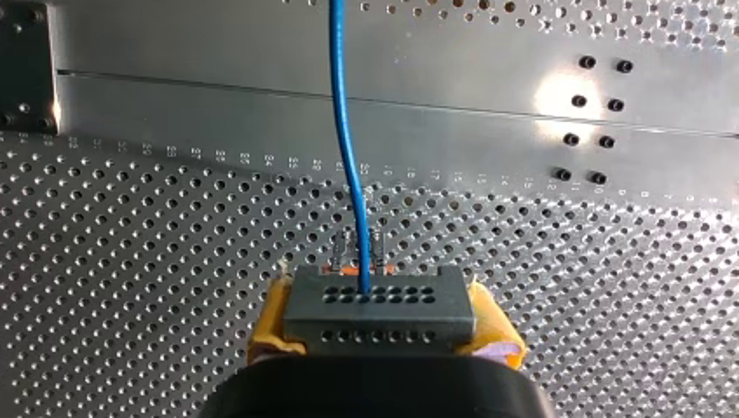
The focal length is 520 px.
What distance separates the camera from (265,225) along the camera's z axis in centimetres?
45.3

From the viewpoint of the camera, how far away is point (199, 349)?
49.3 cm

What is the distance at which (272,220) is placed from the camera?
1.483ft

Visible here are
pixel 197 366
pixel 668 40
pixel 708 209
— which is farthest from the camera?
pixel 197 366

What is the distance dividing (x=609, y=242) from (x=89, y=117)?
0.449m

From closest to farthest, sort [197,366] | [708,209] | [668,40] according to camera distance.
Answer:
[668,40] < [708,209] < [197,366]

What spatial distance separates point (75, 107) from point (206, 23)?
0.416ft

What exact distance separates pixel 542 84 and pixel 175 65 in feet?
0.954

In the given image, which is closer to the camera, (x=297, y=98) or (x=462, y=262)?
(x=297, y=98)

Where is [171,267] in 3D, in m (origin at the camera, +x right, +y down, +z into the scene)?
(-0.177, 0.039, 0.466)

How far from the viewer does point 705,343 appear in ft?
1.619

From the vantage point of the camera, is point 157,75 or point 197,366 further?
point 197,366

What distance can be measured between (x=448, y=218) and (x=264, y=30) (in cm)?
21.4

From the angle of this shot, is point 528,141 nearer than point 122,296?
Yes

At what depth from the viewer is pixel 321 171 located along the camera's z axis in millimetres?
440

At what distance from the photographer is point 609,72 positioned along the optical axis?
41.8 cm

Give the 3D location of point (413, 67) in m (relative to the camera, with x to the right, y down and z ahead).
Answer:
(0.033, -0.124, 0.415)

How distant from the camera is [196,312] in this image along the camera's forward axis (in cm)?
48.0

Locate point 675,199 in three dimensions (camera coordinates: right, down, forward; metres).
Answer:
(0.259, -0.021, 0.451)

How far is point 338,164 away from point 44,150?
0.241 m

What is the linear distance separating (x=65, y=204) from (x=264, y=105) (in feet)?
0.632

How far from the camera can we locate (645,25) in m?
0.407

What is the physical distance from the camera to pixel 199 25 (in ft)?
1.325
